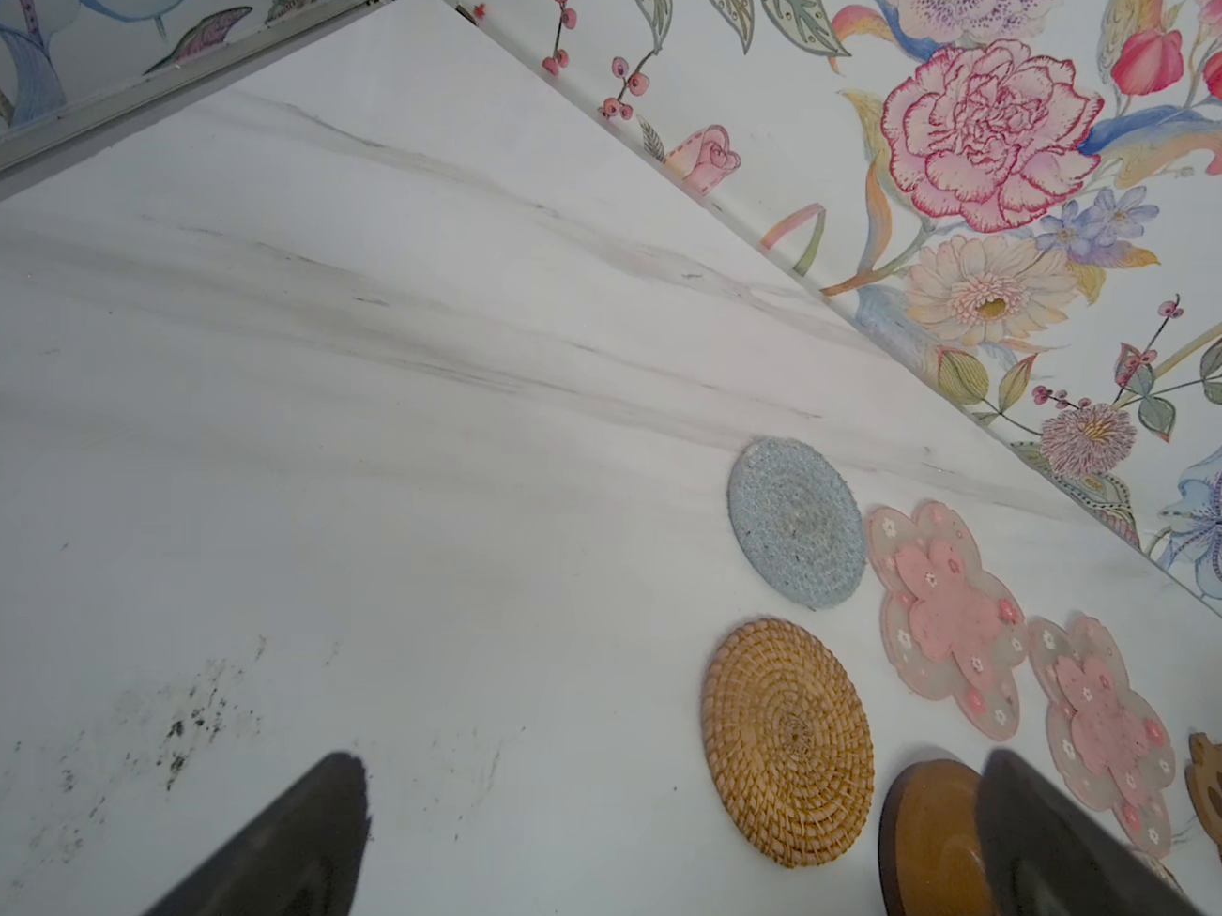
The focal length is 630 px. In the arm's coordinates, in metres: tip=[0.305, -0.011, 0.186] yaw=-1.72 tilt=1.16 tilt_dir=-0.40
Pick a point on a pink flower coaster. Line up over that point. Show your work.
Pink flower coaster: pixel (954, 620)
Spot straight below the gripper: (410, 870)
Offset right in the image ≈ 0.326 m
Offset up in the image ≈ 0.141 m
Image right, in the arm's axes = (cos(yaw), sin(yaw)) = (cos(-1.72), sin(-1.72)) = (-0.149, -0.989)
Image up, in the arm's axes = (-sin(yaw), cos(yaw)) = (0.989, -0.149)
Move = offset right × image right + offset up × image up = 0.326 × (-0.149, -0.989) + 0.141 × (0.989, -0.149) = (0.091, -0.343) m
Goal = tip + move = (0.305, -0.011) + (0.091, -0.343) = (0.396, -0.354) m
Distance to move = √(0.091² + (-0.343)²) = 0.355 m
Lined up before the move (within 0.02 m)? 0.355 ≥ 0.02, so no
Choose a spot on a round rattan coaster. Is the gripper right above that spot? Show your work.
Round rattan coaster: pixel (785, 725)
Spot straight below the gripper: (410, 870)
Offset right in the image ≈ 0.168 m
Offset up in the image ≈ 0.061 m
Image right, in the arm's axes = (cos(yaw), sin(yaw)) = (cos(-1.72), sin(-1.72)) = (-0.149, -0.989)
Image up, in the arm's axes = (-sin(yaw), cos(yaw)) = (0.989, -0.149)
Move = offset right × image right + offset up × image up = 0.168 × (-0.149, -0.989) + 0.061 × (0.989, -0.149) = (0.035, -0.175) m
Goal = tip + move = (0.305, -0.011) + (0.035, -0.175) = (0.340, -0.186) m
Distance to move = √(0.035² + (-0.175)²) = 0.178 m
Lined up (within 0.02 m)? 0.178 ≥ 0.02, so no
